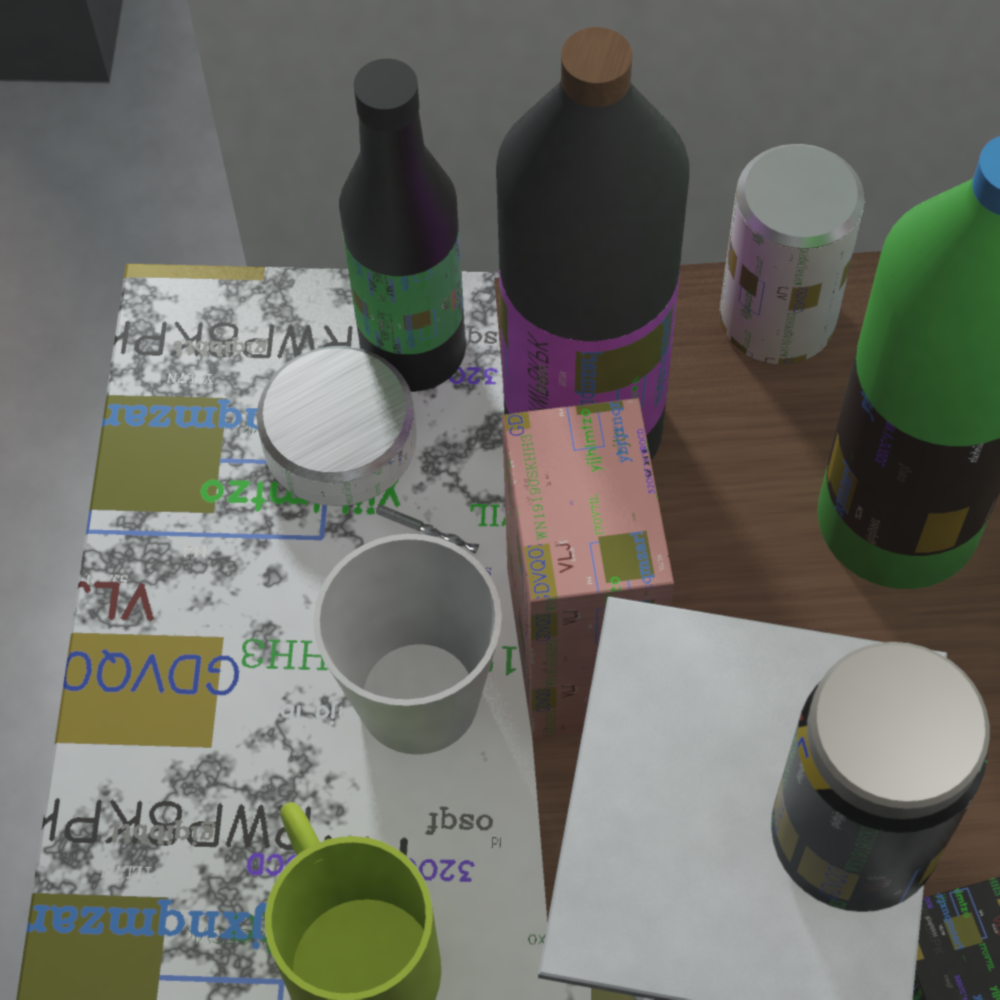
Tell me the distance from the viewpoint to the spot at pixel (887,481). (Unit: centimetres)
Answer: Maybe 100.3 cm.
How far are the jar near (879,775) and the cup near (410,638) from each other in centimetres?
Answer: Estimated: 40.0 cm.
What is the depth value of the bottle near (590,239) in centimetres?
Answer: 91.5 cm or so.
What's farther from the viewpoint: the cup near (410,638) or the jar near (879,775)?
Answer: The cup is more distant.
